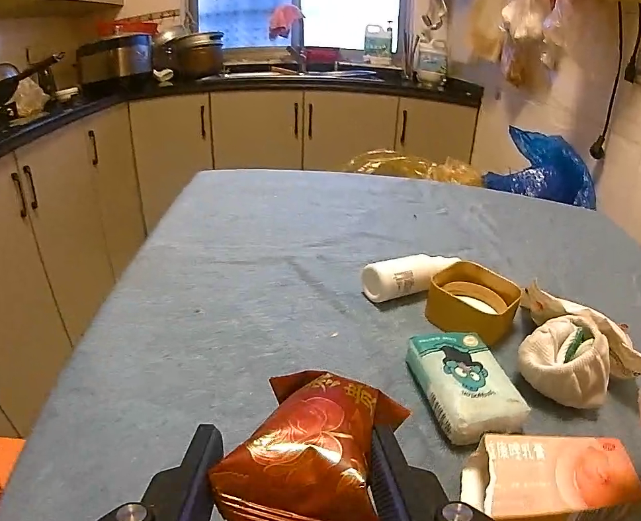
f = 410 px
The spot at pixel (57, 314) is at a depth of 1.057m.
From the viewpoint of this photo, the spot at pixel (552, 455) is 0.164m away.
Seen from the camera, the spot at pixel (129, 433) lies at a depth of 0.187m.
